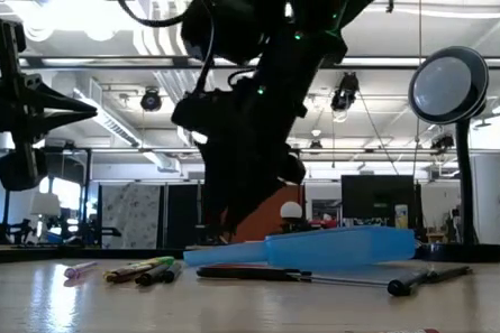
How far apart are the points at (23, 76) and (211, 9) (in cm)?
23.5
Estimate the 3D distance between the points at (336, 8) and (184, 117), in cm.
18.4
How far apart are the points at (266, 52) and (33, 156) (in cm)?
33.6
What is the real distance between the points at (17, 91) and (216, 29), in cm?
24.3
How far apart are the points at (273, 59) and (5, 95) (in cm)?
31.6
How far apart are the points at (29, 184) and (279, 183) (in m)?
0.306
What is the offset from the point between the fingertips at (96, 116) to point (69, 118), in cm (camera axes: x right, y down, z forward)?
-2.3, 0.7, -1.8
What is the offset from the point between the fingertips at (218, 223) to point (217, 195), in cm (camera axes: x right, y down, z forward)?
0.3, -2.8, -3.2
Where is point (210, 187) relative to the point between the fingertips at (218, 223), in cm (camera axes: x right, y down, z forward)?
-0.4, -3.5, -2.9
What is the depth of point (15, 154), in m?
0.440
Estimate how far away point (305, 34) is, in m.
0.337
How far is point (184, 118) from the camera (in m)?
0.290
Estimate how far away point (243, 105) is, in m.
0.350
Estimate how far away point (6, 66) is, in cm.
39.1
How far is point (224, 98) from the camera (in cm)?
36.2
